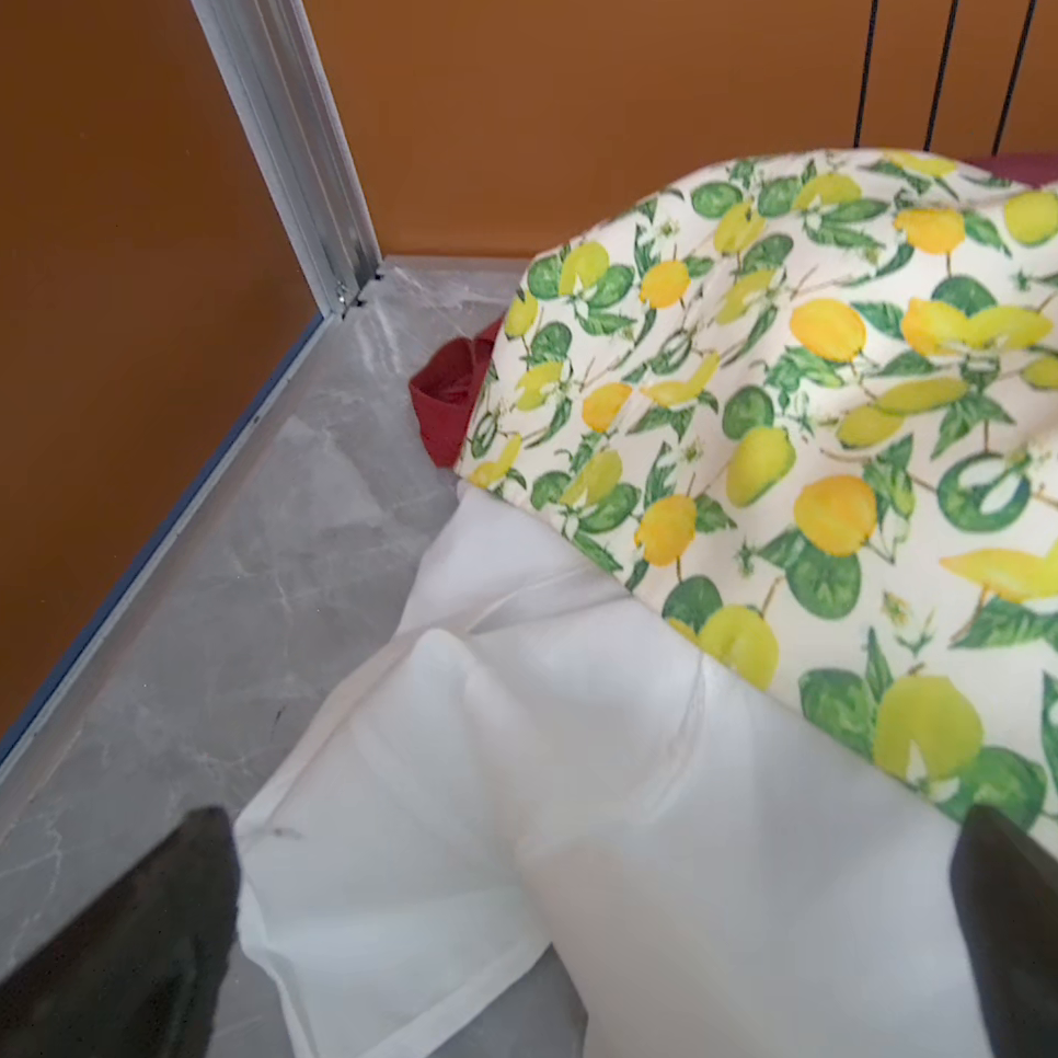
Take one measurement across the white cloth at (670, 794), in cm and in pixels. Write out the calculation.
Physical size ≈ 18.6 cm
Endpoints: (259, 794), (911, 794)
Size in the image = 911 − 259 = 652 px
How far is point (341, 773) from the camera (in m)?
0.207
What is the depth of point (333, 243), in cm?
50.6
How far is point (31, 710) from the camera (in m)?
0.335
